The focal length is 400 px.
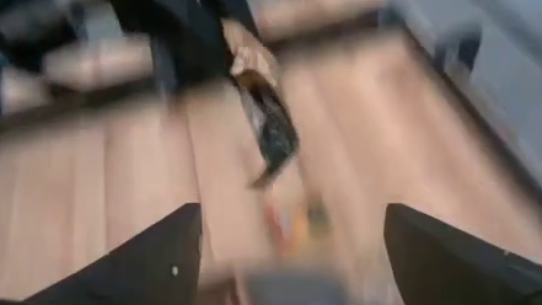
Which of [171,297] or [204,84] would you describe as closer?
[171,297]

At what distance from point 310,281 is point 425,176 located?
0.679 feet

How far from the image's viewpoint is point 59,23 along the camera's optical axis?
0.192 metres

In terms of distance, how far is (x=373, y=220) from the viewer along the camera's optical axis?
0.497 meters

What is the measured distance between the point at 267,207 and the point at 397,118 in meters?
0.234

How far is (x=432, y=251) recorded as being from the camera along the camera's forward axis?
8.4 centimetres

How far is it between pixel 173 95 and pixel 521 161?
52.1 cm

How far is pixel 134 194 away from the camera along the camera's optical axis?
0.564 metres

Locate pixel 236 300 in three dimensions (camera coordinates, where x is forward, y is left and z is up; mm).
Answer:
(411, 36, -154)

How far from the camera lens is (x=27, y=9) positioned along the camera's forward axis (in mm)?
181

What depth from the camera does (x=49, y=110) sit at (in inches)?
26.25

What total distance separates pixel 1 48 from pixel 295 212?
389mm

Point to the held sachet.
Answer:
[266, 126]

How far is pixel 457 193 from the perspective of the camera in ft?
1.658

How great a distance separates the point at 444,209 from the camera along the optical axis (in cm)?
49.5

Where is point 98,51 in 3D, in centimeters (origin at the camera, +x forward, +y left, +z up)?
(76.5, 33.6, 19.8)

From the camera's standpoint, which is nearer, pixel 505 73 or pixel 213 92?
pixel 213 92

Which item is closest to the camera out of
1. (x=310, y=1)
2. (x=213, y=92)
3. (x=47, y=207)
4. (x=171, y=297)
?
(x=171, y=297)
